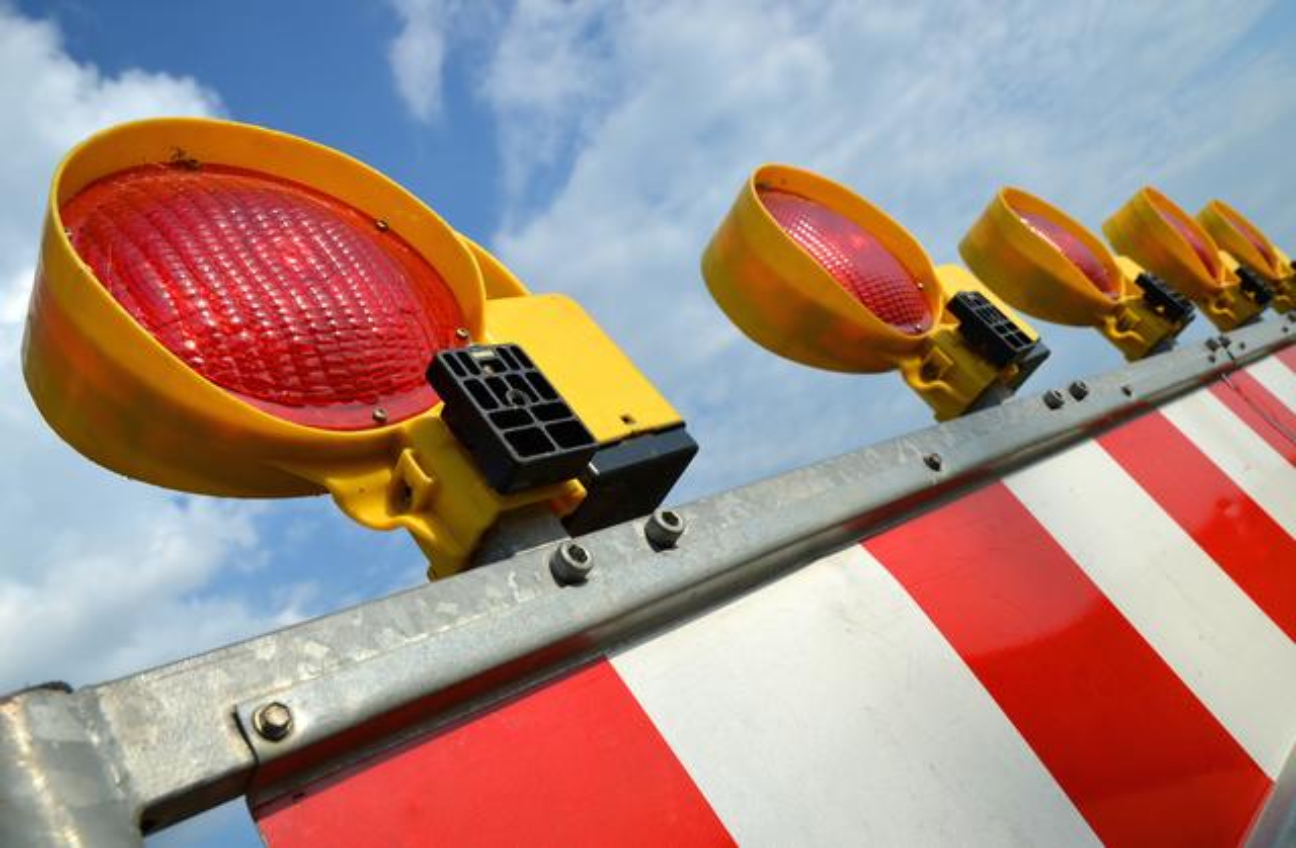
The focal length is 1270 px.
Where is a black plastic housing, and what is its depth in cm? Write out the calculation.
Location: (509, 417)
Edge pixels: (442, 351), (580, 476)
Size in the image = sqrt((580 - 442)**2 + (476 - 351)**2) = 186 px
Real size ~ 7.4 cm
Depth = focal length * real size / size in the image = 1270 * 7.4 / 186 = 50.5 cm
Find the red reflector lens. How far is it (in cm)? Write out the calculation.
Location: (268, 290)
Edge pixels: (69, 201), (426, 363)
Size in the image = sqrt((426 - 69)**2 + (363 - 201)**2) = 392 px
Real size ~ 16.2 cm
Depth = focal length * real size / size in the image = 1270 * 16.2 / 392 = 52.5 cm
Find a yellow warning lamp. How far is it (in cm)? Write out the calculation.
Location: (322, 345)
Edge pixels: (43, 241), (681, 472)
Size in the image = sqrt((681 - 43)**2 + (472 - 241)**2) = 679 px
Real size ~ 27.7 cm
Depth = focal length * real size / size in the image = 1270 * 27.7 / 679 = 51.8 cm
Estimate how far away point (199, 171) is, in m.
0.565
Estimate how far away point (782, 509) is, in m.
0.545
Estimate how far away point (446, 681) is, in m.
0.418
